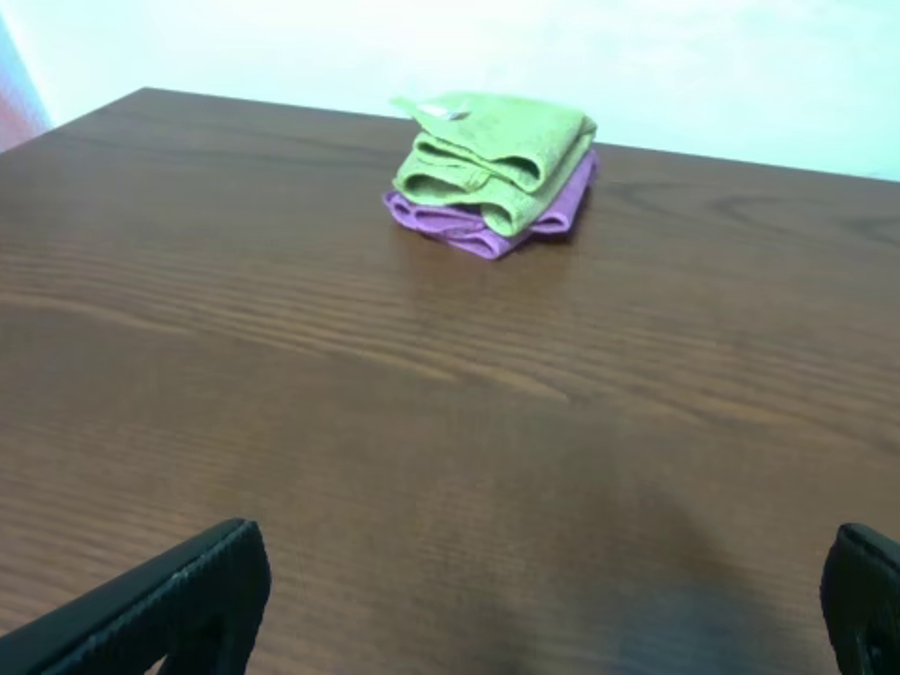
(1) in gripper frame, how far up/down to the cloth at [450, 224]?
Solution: 4.4 cm down
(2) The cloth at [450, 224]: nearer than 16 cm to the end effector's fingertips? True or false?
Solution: false
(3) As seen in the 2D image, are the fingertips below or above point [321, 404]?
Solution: below
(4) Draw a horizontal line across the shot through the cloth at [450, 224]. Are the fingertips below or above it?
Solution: below
